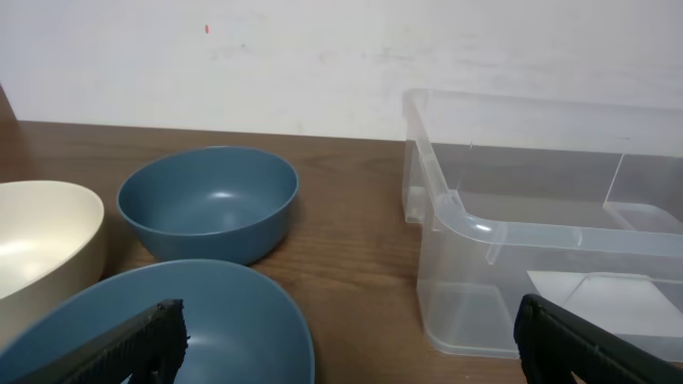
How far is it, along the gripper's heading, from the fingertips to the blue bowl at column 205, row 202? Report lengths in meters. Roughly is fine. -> For the fingertips to be even with the blue bowl at column 205, row 202, the arm must advance 0.28 meters.
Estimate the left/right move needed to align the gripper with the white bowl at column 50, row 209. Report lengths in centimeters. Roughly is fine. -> To line the gripper up with the white bowl at column 50, row 209, it needs to move 28 centimeters to the left.
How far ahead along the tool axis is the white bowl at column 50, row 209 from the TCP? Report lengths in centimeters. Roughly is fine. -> The along-axis distance from the fingertips to the white bowl at column 50, row 209 works out to 22 centimeters.
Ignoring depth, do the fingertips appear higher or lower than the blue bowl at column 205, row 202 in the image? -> The fingertips are lower in the image.
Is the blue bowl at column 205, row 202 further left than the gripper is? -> yes
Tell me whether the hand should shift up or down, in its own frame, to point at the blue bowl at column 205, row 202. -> In the gripper's frame, the vertical direction toward the blue bowl at column 205, row 202 is down.
